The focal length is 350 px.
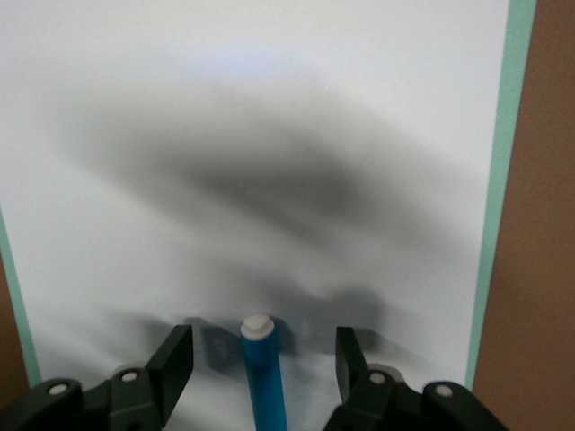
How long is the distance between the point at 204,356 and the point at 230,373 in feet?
0.05

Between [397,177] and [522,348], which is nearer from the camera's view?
[397,177]

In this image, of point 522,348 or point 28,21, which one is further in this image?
point 522,348

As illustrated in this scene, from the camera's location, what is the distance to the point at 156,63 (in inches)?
5.34

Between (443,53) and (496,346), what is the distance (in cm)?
13.5

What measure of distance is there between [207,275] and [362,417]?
0.09m

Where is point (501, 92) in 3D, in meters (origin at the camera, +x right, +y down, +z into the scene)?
(0.084, -0.049, 0.136)

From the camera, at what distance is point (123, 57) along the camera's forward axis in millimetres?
135

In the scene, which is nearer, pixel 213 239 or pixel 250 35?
pixel 250 35

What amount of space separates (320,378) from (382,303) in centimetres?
4.9

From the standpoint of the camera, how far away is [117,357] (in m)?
0.17

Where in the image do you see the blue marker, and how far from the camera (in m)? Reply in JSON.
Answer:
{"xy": [265, 378], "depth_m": 0.154}

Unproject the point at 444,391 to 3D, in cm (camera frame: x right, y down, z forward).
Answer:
(4.6, 5.2, 10.2)

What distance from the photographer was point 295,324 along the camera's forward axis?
162mm

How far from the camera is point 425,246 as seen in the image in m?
0.15

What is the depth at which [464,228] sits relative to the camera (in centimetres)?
15.0

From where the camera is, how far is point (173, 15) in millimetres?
132

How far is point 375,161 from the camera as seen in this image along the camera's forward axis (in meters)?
0.14
